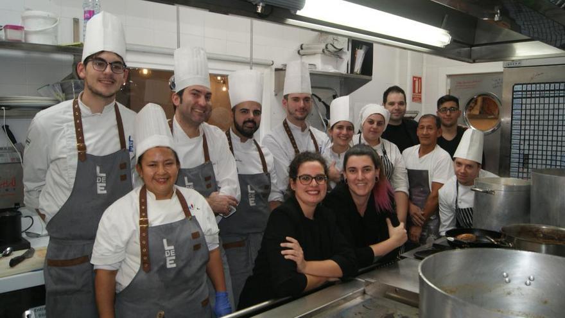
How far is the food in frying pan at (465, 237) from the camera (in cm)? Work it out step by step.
Edges: (455, 237), (476, 237)
Actual size ≈ 7.9 cm
Apparent size = 476 - 455 = 21 px
Focal length ≈ 420 px
Depth = focal length * actual size / apparent size = 420 * 7.9 / 21 = 158.0 cm
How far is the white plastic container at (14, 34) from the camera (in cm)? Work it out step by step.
Edges: (3, 32), (24, 32)
Actual size ≈ 13.0 cm
Apparent size = 24 - 3 = 21 px
Depth = focal length * actual size / apparent size = 420 * 13.0 / 21 = 260.0 cm
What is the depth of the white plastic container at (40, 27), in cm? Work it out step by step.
Edges: (21, 24), (58, 24)
Actual size ≈ 23.4 cm
Apparent size = 58 - 21 = 37 px
Depth = focal length * actual size / apparent size = 420 * 23.4 / 37 = 265.6 cm
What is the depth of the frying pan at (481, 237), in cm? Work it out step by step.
Edges: (447, 242), (509, 243)
Actual size ≈ 23.0 cm
Apparent size = sqrt((509 - 447)^2 + (243 - 242)^2) = 62 px
Depth = focal length * actual size / apparent size = 420 * 23.0 / 62 = 155.8 cm
